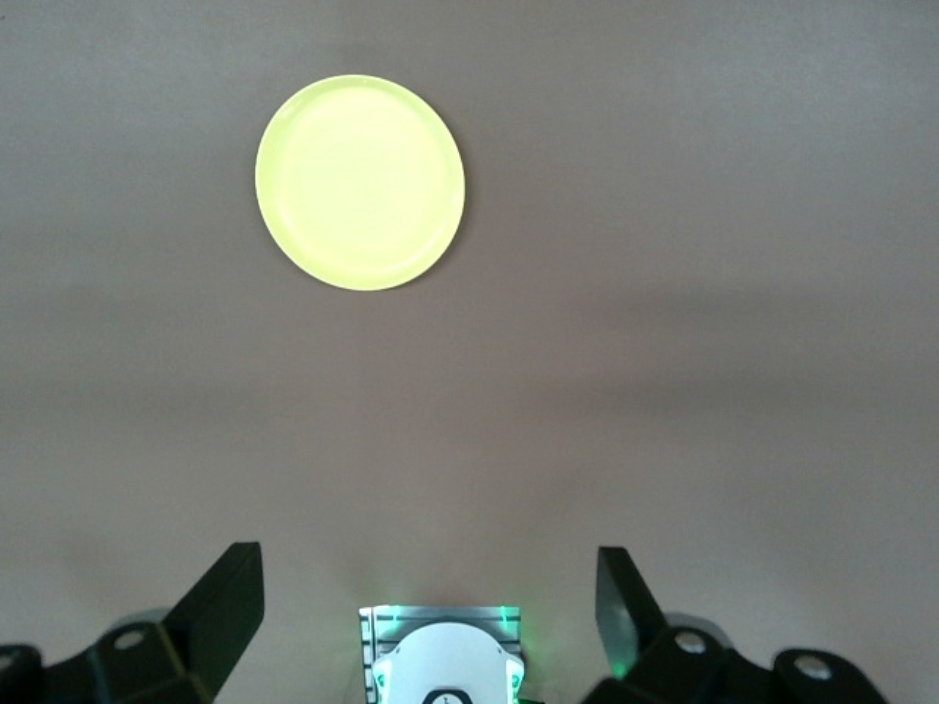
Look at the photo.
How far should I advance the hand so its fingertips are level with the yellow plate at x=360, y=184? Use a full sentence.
Moving straight along its axis, the tool tip reaches the level of the yellow plate at x=360, y=184 after 14.6 inches.
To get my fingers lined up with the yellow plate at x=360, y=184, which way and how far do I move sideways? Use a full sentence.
Lining my fingers up with the yellow plate at x=360, y=184 takes a sideways move of 3.5 inches to the left.
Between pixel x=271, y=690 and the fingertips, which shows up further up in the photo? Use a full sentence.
The fingertips are further up in the photo.
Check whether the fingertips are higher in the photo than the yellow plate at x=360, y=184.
No.
